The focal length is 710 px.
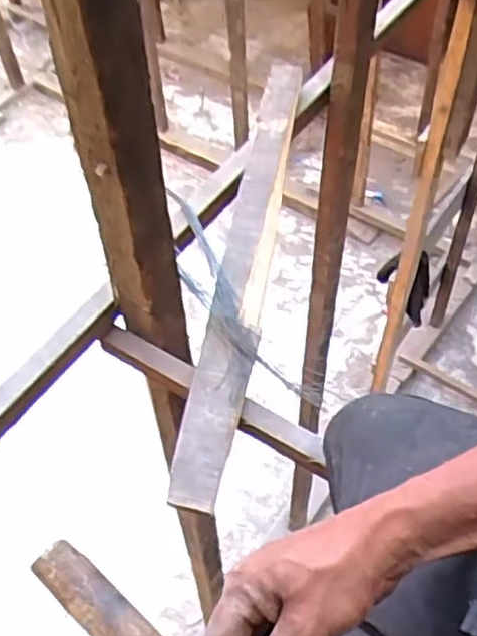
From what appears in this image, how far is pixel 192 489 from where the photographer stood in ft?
2.538

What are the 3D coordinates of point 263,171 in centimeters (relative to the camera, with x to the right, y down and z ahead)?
(3.5, -20.5, 102.0)

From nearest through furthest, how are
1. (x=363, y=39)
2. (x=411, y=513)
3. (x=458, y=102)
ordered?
(x=411, y=513), (x=363, y=39), (x=458, y=102)

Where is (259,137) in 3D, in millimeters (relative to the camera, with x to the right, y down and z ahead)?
(30, -262, 1060)

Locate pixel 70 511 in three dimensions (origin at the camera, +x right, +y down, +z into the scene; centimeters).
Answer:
(-60.2, 69.4, 252.1)

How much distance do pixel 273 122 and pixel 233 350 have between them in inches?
15.53

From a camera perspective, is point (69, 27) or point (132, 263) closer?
point (69, 27)

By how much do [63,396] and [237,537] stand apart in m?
0.826

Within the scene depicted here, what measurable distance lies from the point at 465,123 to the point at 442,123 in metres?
0.090

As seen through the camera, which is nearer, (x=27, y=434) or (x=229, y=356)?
(x=229, y=356)

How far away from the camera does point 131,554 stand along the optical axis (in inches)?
96.14

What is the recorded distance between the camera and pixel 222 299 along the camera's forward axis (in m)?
0.906

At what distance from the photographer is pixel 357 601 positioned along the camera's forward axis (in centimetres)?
37.3

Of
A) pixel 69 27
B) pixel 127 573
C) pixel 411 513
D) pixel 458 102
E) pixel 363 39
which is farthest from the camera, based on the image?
pixel 127 573

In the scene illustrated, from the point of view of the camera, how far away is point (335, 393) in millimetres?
2934

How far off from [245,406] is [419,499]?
0.469 metres

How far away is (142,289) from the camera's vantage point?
84.3 cm

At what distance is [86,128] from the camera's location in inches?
26.98

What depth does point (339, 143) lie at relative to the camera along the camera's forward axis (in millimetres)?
1205

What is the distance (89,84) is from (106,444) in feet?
6.456

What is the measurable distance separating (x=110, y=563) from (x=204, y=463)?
1.840 m

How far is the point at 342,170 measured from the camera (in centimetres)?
125.0

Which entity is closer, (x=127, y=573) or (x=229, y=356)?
(x=229, y=356)
